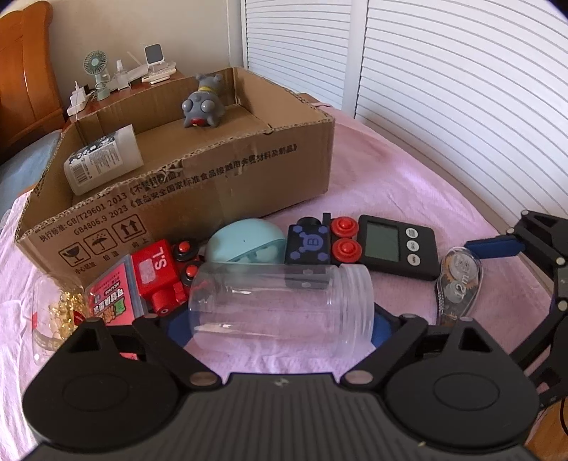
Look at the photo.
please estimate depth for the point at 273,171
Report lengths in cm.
18.7 cm

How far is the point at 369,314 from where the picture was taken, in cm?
11.5 cm

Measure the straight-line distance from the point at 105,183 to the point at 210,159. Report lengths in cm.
15.6 cm

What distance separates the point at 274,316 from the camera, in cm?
12.2 cm

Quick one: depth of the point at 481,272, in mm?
175 mm

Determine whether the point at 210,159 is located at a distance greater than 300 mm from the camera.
no

